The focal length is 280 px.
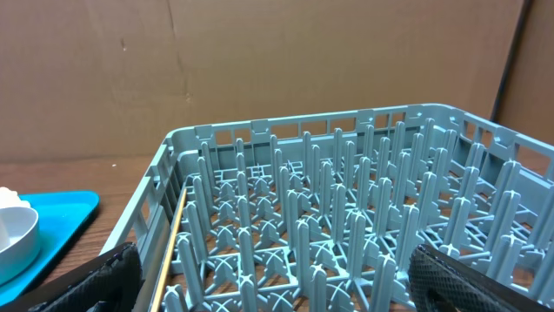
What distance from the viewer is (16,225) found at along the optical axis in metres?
0.363

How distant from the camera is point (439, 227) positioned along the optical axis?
0.343 metres

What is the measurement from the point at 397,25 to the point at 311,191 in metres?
0.370

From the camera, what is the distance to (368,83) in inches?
23.00

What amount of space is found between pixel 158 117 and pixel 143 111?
3.2 cm

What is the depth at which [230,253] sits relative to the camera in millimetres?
337

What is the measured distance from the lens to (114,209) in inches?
17.34

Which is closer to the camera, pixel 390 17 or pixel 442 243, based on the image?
pixel 442 243

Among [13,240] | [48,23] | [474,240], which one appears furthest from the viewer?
[48,23]

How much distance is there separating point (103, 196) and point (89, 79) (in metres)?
0.246

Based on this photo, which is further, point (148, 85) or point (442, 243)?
point (148, 85)

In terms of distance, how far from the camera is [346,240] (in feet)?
1.100

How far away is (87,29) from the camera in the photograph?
51.3 cm

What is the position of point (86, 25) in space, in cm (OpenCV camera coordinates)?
(-35.1, -24.0, 51.0)

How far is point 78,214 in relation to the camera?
42.8 cm

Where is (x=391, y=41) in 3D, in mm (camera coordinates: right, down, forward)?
(224, -224, 550)

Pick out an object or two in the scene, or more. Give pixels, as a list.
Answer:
- thin tan stick (173,239)

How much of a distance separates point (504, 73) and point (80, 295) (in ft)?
2.501
